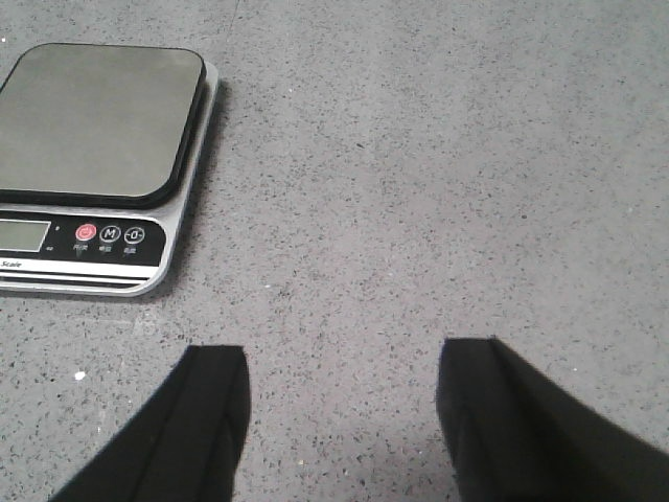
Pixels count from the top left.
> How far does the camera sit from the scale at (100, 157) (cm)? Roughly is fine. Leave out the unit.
33
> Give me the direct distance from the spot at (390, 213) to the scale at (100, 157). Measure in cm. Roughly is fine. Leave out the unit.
19
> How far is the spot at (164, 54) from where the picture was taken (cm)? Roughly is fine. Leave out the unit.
38
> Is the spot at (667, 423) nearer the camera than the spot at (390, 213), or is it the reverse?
spot at (667, 423)
